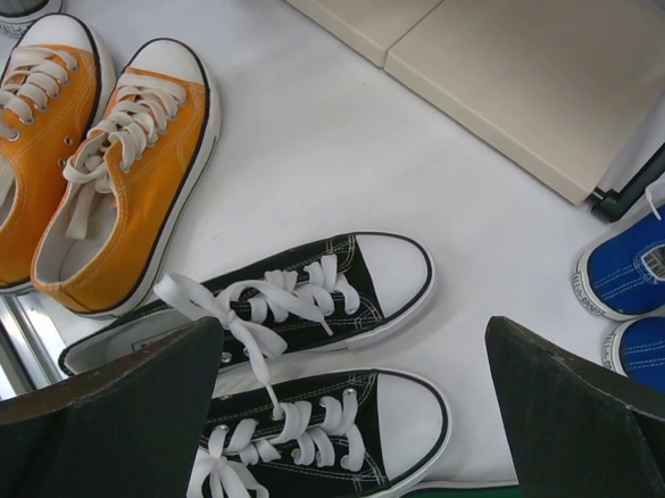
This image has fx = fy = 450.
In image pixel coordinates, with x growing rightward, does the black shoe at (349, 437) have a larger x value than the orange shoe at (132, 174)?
yes
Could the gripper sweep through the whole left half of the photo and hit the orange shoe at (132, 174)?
yes
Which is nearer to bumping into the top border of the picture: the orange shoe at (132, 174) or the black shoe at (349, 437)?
the orange shoe
